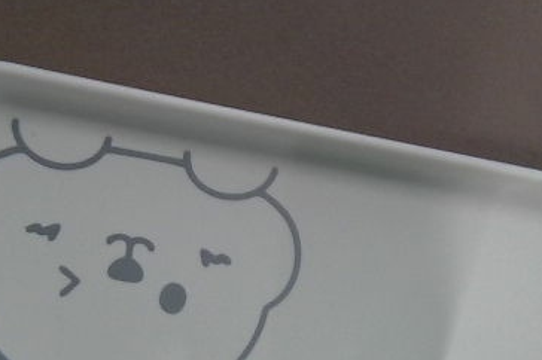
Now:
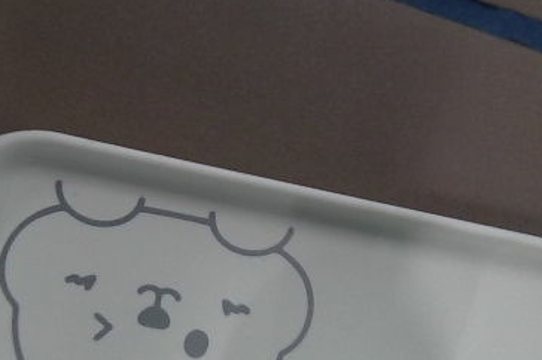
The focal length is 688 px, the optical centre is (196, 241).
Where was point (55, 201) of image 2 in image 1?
[12, 142]
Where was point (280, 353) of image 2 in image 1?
[265, 307]
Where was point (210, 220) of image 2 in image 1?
[185, 161]
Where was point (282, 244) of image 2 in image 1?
[265, 187]
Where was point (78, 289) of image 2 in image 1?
[40, 240]
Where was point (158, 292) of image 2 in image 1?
[129, 242]
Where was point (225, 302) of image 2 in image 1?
[203, 252]
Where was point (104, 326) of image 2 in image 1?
[71, 280]
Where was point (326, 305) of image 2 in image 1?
[316, 253]
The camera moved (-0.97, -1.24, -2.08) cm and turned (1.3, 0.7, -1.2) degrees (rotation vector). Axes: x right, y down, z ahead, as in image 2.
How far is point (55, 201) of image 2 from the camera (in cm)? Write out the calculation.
Same point in image 1: (12, 142)
Lens distortion: small
With the camera's turn undone = (12, 142) rotated by (-1.3, -0.7, 1.2) degrees = (5, 154)
Shift in x = 5 - 55 = -50 px
Pixels from centre = 5 - 196 = -191 px
Depth = (focal length * move right - pixels from centre * move ahead) / shift = (688 * (-0.97) - (-191) * (-2.08)) / (-50) = (-667.36 - 397.28) / (-50) = -1064.64 / (-50) = 21.3 cm
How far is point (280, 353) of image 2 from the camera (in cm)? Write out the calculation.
Same point in image 1: (265, 307)
Lens distortion: small
With the camera's turn undone = (265, 307) rotated by (-1.3, -0.7, 1.2) degrees = (255, 324)
Shift in y = 324 - 353 = -29 px
Pixels from centre = 324 - 241 = 83 px
Depth = (focal length * move down - pixels from centre * move ahead) / shift = (688 * (-1.24) - 83 * (-2.08)) / (-29) = (-853.12 - (-172.64)) / (-29) = -680.48 / (-29) = 23.5 cm
